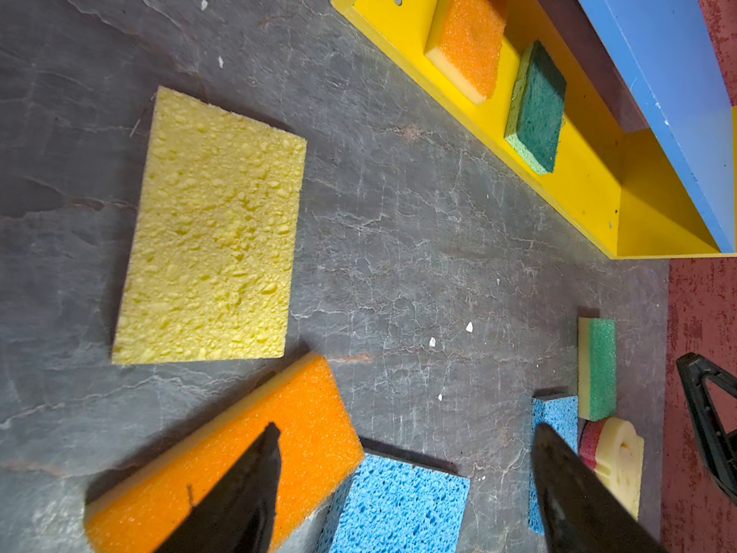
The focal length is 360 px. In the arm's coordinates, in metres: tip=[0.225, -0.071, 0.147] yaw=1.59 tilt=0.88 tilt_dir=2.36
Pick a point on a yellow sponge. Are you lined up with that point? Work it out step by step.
Yellow sponge: at (205, 292)
Spot straight below the gripper: (235, 360)
Offset right in the picture ≈ -0.020 m
Offset up in the picture ≈ 0.036 m
Picture right, in the arm's axes = (cos(yaw), sin(yaw)) = (cos(1.59), sin(1.59)) = (-0.019, 1.000)
Picture up, in the arm's axes = (-sin(yaw), cos(yaw)) = (-1.000, -0.019)
Move = offset right × picture right + offset up × picture up = -0.020 × (-0.019, 1.000) + 0.036 × (-1.000, -0.019) = (-0.036, -0.021) m
Target = tip + move = (0.225, -0.071) + (-0.036, -0.021) = (0.189, -0.092) m
Distance to move = √((-0.036)² + (-0.021)²) = 0.042 m
Lined up (within 0.02 m)? 0.042 ≥ 0.02, so no
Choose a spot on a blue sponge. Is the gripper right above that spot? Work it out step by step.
Blue sponge: at (394, 517)
Spot straight below the gripper: (235, 360)
Offset right in the picture ≈ 0.103 m
Offset up in the picture ≈ -0.109 m
Picture right, in the arm's axes = (cos(yaw), sin(yaw)) = (cos(1.59), sin(1.59)) = (-0.019, 1.000)
Picture up, in the arm's axes = (-sin(yaw), cos(yaw)) = (-1.000, -0.019)
Move = offset right × picture right + offset up × picture up = 0.103 × (-0.019, 1.000) + (-0.109) × (-1.000, -0.019) = (0.107, 0.105) m
Target = tip + move = (0.225, -0.071) + (0.107, 0.105) = (0.332, 0.034) m
Distance to move = √(0.107² + 0.105²) = 0.150 m
Lined up (within 0.02 m)? 0.150 ≥ 0.02, so no
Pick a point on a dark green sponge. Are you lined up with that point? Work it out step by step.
Dark green sponge: at (540, 88)
Spot straight below the gripper: (235, 360)
Offset right in the picture ≈ 0.280 m
Offset up in the picture ≈ 0.228 m
Picture right, in the arm's axes = (cos(yaw), sin(yaw)) = (cos(1.59), sin(1.59)) = (-0.019, 1.000)
Picture up, in the arm's axes = (-sin(yaw), cos(yaw)) = (-1.000, -0.019)
Move = offset right × picture right + offset up × picture up = 0.280 × (-0.019, 1.000) + 0.228 × (-1.000, -0.019) = (-0.233, 0.276) m
Target = tip + move = (0.225, -0.071) + (-0.233, 0.276) = (-0.008, 0.205) m
Distance to move = √((-0.233)² + 0.276²) = 0.361 m
Lined up (within 0.02 m)? 0.361 ≥ 0.02, so no
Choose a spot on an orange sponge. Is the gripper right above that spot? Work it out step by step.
Orange sponge: at (469, 23)
Spot straight below the gripper: (235, 360)
Offset right in the picture ≈ 0.163 m
Offset up in the picture ≈ 0.241 m
Picture right, in the arm's axes = (cos(yaw), sin(yaw)) = (cos(1.59), sin(1.59)) = (-0.019, 1.000)
Picture up, in the arm's axes = (-sin(yaw), cos(yaw)) = (-1.000, -0.019)
Move = offset right × picture right + offset up × picture up = 0.163 × (-0.019, 1.000) + 0.241 × (-1.000, -0.019) = (-0.244, 0.158) m
Target = tip + move = (0.225, -0.071) + (-0.244, 0.158) = (-0.019, 0.087) m
Distance to move = √((-0.244)² + 0.158²) = 0.291 m
Lined up (within 0.02 m)? 0.291 ≥ 0.02, so no
